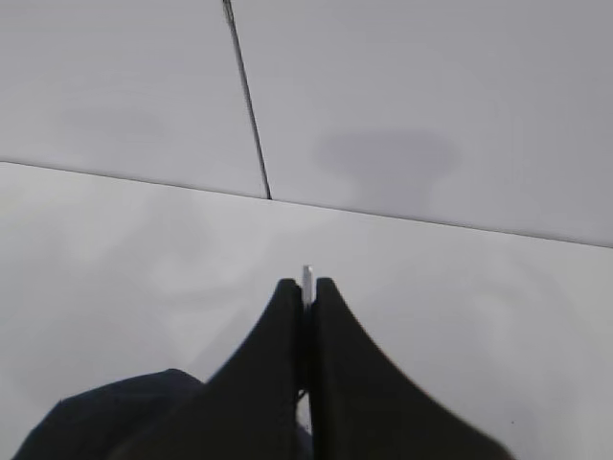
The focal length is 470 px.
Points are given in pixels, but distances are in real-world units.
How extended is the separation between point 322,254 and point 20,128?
299mm

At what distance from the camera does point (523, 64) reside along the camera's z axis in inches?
10.00

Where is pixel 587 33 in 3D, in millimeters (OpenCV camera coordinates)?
(137, -88, 232)

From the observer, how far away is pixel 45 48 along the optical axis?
34.0 cm

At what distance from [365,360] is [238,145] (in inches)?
11.99

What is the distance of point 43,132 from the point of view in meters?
0.426

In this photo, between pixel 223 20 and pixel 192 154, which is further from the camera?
pixel 192 154

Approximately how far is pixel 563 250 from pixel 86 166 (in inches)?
16.57

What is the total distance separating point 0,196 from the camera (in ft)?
1.468

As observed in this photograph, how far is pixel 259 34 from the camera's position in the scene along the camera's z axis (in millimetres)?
282

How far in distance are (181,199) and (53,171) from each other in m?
0.144

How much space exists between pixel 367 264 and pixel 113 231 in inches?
8.63

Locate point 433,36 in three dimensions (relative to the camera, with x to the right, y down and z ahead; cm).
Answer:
(6.7, -9.4, 25.4)

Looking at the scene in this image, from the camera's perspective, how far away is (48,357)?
33.8cm

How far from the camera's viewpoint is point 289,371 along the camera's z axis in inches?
3.13

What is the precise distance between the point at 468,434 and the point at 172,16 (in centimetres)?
29.1

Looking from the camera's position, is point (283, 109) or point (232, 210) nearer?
point (283, 109)

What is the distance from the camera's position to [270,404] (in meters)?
0.069

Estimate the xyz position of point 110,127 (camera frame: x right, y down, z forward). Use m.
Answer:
(-0.165, -0.071, 0.394)

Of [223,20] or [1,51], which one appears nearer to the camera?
[223,20]

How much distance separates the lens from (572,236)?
1.163 feet
